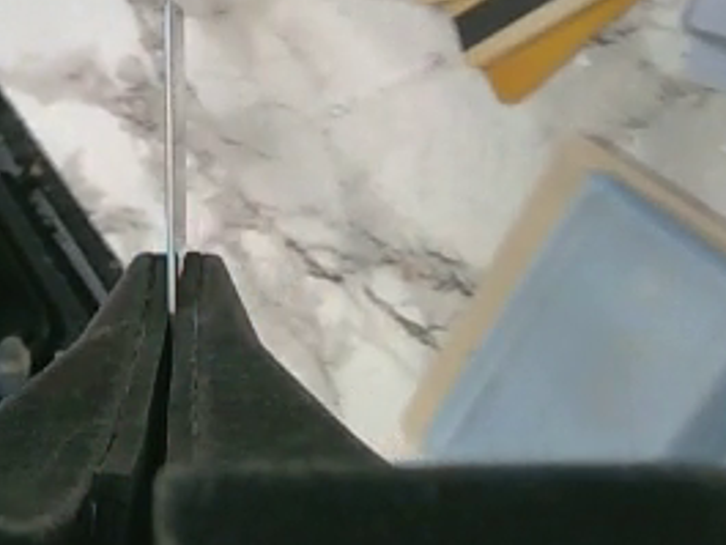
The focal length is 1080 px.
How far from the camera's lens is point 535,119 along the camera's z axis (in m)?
0.316

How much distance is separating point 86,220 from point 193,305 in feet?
1.191

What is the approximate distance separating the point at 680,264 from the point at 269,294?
0.152 m

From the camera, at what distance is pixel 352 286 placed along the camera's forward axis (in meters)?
0.359

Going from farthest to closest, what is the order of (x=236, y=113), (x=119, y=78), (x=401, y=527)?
(x=119, y=78) > (x=236, y=113) > (x=401, y=527)

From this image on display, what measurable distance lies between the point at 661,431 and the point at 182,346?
193 millimetres

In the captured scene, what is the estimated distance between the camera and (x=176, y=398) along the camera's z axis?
94 millimetres

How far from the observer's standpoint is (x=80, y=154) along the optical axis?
1.559 ft

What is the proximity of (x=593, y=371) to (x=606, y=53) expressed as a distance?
0.086 metres

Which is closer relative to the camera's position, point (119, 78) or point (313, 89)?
point (313, 89)

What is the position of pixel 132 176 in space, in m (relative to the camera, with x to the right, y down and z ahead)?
(-0.097, -0.040, 0.447)

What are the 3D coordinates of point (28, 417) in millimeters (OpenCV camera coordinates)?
(-28, 12, 88)

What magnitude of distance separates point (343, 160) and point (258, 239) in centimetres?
4.8

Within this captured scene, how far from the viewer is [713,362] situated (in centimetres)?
27.3

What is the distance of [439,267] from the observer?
0.336 metres

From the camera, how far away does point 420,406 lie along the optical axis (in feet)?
1.100

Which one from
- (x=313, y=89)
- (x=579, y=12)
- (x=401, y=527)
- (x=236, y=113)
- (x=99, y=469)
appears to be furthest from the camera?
(x=236, y=113)

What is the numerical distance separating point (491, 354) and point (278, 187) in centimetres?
11.4

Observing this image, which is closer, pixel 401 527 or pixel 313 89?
pixel 401 527

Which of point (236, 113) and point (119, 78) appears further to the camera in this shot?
point (119, 78)

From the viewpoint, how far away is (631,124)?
29.5 centimetres

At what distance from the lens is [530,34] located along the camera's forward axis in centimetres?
31.4

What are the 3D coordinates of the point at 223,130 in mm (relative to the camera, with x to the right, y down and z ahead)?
(-54, -55, 410)
